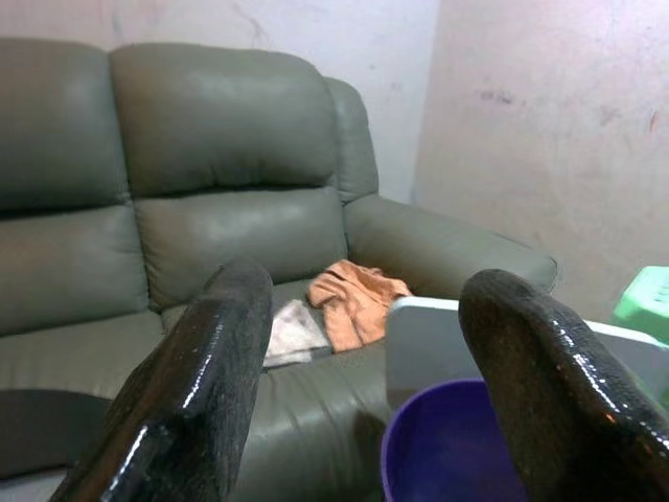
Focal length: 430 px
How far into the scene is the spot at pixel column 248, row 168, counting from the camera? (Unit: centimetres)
101.5
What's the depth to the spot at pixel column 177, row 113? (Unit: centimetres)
90.6
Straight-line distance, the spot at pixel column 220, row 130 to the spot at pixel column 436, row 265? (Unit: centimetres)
57.1
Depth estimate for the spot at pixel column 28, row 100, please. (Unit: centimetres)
82.0
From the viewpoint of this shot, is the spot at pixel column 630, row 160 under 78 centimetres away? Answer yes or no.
no
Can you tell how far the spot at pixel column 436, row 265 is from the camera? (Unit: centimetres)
95.7
